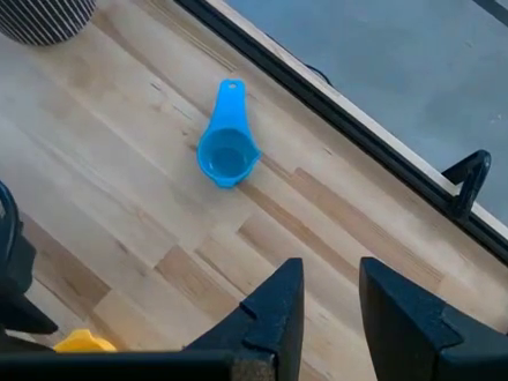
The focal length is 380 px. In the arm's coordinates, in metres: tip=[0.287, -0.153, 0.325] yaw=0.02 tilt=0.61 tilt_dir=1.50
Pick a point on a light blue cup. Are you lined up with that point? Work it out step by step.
Light blue cup: pixel (228, 154)
Spot straight below the gripper: (290, 294)
Gap right in the image ≈ -0.077 m
Gap up in the image ≈ 0.160 m
Image right, in the arm's axes = (cos(yaw), sin(yaw)) = (cos(0.02), sin(0.02)) = (1.000, 0.020)
Image up, in the arm's axes = (-sin(yaw), cos(yaw)) = (-0.020, 1.000)
Move = gap right * image right + gap up * image up = -0.077 * (1.000, 0.020) + 0.160 * (-0.020, 1.000) = (-0.080, 0.158) m
Target = tip + move = (0.287, -0.153) + (-0.080, 0.158) = (0.207, 0.005) m
Distance to move = sqrt((-0.080)^2 + 0.158^2) = 0.177 m
Lined up (within 0.02 m)? 0.177 >= 0.02, so no
